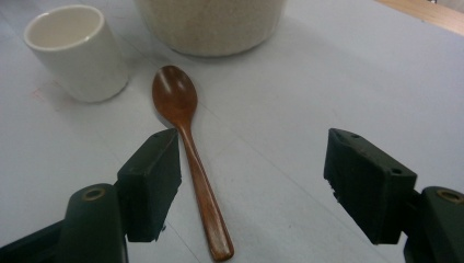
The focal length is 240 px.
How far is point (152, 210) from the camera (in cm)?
7.1
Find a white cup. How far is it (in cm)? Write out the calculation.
Pixel: (77, 52)
Edge pixels: (52, 74), (108, 29)
Size in pixels = √((108 − 52)² + (74 − 29)²) = 72 px
Physical size ≈ 6.2 cm
Distance from the camera = focal length × physical size ÷ size in pixels = 240 × 6.2 ÷ 72 = 20.7 cm
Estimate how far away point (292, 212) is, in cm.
18.3
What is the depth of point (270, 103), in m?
0.24
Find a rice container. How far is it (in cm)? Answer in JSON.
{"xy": [211, 25], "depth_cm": 21.9}
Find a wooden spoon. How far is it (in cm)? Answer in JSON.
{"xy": [188, 145], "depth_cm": 20.7}
